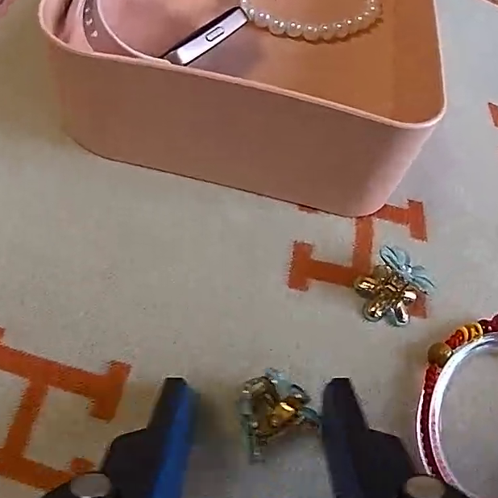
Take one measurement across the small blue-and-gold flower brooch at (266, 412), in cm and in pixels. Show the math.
Real size ≈ 1.9 cm
Edge pixels: (242, 426), (305, 390)
Size in the image = √((305 − 242)² + (426 − 390)²) = 73 px
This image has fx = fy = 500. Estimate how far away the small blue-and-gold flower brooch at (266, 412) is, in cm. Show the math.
Depth = focal length × real size / size in the image = 500 × 1.9 / 73 = 13.0 cm
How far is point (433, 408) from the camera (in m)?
0.133
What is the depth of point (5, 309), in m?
0.133
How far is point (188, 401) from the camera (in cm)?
12.1
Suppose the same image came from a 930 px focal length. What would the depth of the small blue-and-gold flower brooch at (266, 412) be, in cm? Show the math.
Depth = focal length × real size / size in the image = 930 × 1.9 / 73 = 24.2 cm
